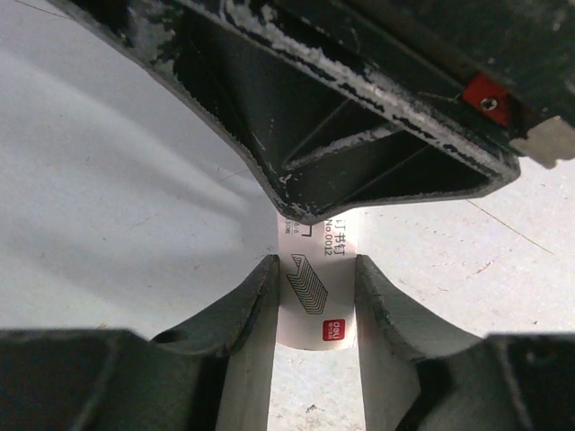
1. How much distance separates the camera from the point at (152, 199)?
About 16.1 cm
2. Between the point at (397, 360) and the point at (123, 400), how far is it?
About 3.9 cm
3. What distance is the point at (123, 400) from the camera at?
About 3.7 cm
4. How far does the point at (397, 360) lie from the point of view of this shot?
About 5.9 cm
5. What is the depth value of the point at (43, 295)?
About 17.6 cm
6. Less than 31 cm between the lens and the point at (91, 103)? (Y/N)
Y
